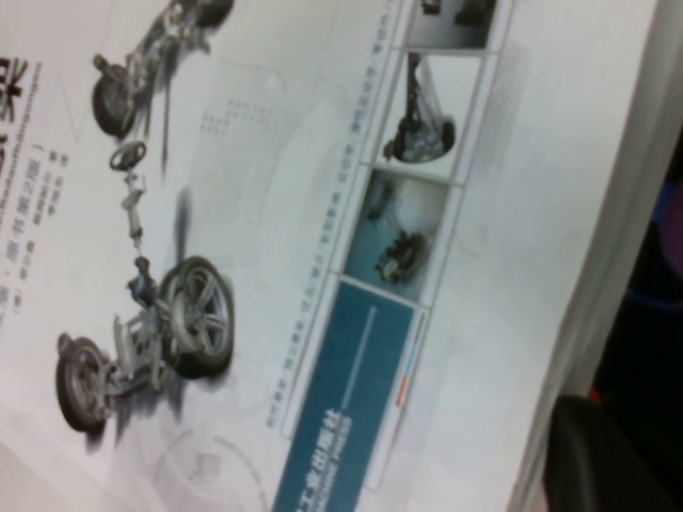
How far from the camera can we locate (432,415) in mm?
124

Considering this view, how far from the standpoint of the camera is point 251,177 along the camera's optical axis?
0.154 meters

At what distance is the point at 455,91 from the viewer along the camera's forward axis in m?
0.126

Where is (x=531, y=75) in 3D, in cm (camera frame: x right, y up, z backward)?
(3.5, 3.5, -11.8)

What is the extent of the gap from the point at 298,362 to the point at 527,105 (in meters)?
0.070

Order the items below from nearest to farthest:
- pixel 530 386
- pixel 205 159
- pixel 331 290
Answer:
pixel 530 386
pixel 331 290
pixel 205 159

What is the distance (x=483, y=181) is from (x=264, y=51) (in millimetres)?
67

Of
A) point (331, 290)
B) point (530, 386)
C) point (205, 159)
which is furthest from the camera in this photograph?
point (205, 159)

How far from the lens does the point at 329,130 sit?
143mm

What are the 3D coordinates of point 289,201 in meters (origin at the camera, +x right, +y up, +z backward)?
(-0.011, 0.016, -0.147)

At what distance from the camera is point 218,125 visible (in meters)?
0.162

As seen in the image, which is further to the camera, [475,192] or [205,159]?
[205,159]

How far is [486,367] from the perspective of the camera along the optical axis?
0.118 meters

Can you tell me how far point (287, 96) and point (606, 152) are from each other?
7.3 centimetres

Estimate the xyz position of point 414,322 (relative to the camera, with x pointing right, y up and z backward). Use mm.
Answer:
(15, -10, -127)

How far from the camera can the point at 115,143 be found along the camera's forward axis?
182mm

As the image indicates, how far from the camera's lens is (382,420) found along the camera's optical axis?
5.10 inches

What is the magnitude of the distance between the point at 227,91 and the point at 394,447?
0.094 meters

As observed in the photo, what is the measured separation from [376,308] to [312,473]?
3.8cm

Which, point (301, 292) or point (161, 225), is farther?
point (161, 225)

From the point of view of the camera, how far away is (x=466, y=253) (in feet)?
0.400
